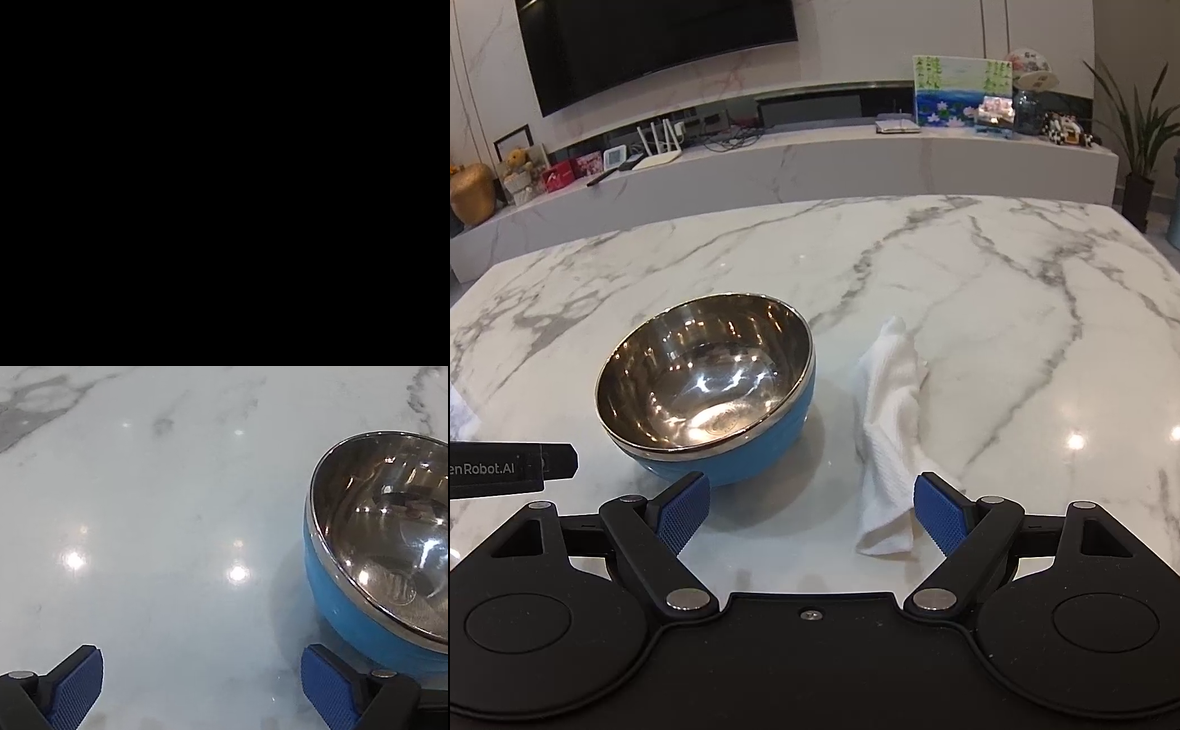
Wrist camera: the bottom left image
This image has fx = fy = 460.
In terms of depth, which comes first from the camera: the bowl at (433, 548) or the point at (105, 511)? The closer one is the bowl at (433, 548).
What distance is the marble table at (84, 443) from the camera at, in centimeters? Estimated at 31.5 centimeters.
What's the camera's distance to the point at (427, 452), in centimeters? 23.2 centimeters or so.
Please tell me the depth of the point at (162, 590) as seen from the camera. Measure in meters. Somewhere near 0.244 meters.
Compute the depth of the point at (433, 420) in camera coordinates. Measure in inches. That's 14.8 inches.
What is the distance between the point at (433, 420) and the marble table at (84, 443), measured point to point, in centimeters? roughly 30.1 centimeters
